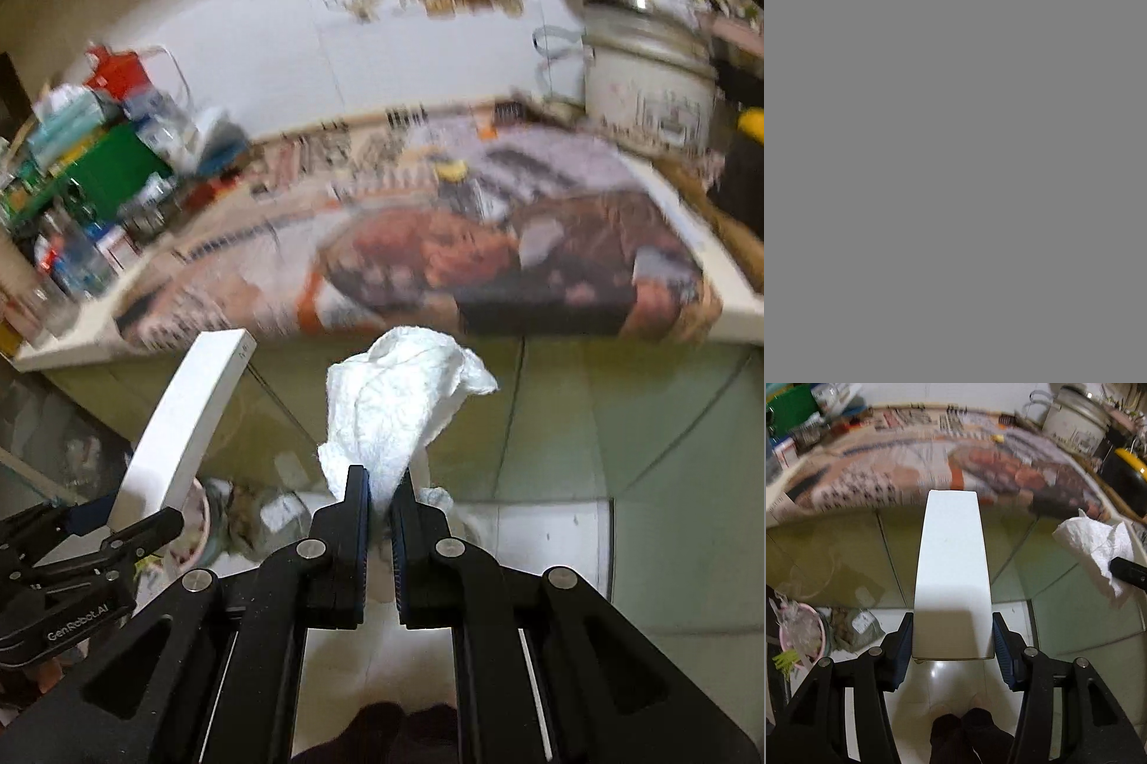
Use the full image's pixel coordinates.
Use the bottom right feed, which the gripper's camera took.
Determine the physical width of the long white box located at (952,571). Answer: Probably around 4.3 cm.
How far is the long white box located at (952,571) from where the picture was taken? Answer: Estimated at 10.7 cm.
